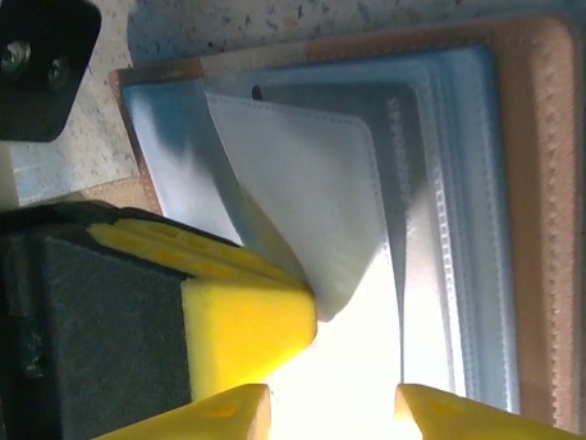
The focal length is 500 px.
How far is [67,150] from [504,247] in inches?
9.48

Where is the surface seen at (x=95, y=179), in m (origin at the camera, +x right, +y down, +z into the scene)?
(-0.098, -0.020, 0.254)

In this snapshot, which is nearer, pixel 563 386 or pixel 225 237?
pixel 563 386

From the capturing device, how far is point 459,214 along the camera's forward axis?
9.0 cm

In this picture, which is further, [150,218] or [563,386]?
[150,218]

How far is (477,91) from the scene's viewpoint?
8.0 centimetres

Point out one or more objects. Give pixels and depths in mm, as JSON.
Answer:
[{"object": "card holder", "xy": [546, 230], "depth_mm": 83}]

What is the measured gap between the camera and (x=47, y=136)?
15.4cm

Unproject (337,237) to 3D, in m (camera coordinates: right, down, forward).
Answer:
(0.011, 0.004, 0.121)

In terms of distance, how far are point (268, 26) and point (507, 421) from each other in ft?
0.331

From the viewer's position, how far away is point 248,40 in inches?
5.14

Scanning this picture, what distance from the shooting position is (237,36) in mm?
134

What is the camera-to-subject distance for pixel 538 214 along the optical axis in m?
0.083

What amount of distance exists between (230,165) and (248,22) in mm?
39

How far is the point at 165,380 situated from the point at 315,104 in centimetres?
7.2

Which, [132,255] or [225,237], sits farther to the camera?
[225,237]

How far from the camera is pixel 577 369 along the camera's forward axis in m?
0.095

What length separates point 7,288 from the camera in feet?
0.415
